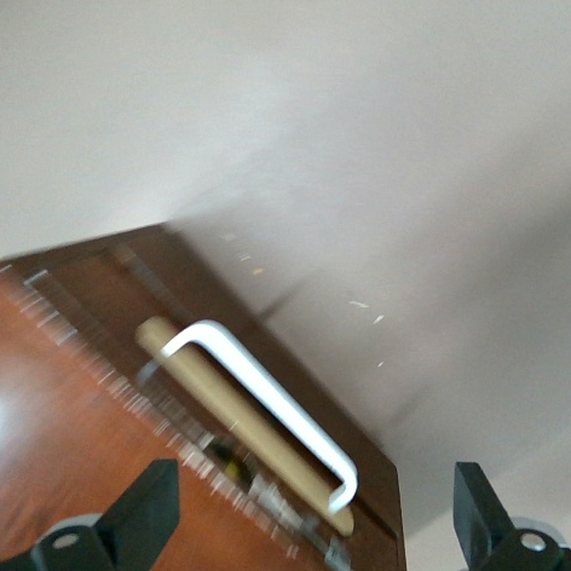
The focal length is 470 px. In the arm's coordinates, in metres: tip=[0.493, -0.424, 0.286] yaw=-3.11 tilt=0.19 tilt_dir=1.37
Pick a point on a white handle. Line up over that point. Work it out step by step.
White handle: at (207, 333)
Going straight down, the gripper lands at: (349, 276)
Offset right in the picture ≈ -0.085 m
Offset up in the picture ≈ 0.002 m
Picture right, in the arm's axes = (cos(yaw), sin(yaw)) = (cos(-3.11), sin(-3.11)) = (-1.000, -0.032)
Picture up, in the arm's axes = (-sin(yaw), cos(yaw)) = (0.032, -1.000)
Move = offset right × picture right + offset up × picture up = -0.085 × (-1.000, -0.032) + 0.002 × (0.032, -1.000) = (0.085, 0.001) m
Goal = tip + move = (0.493, -0.424) + (0.085, 0.001) = (0.578, -0.423) m
Length of the move = √(0.085² + 0.001²) = 0.085 m
Lined up before moving (within 0.02 m)? 0.085 ≥ 0.02, so no
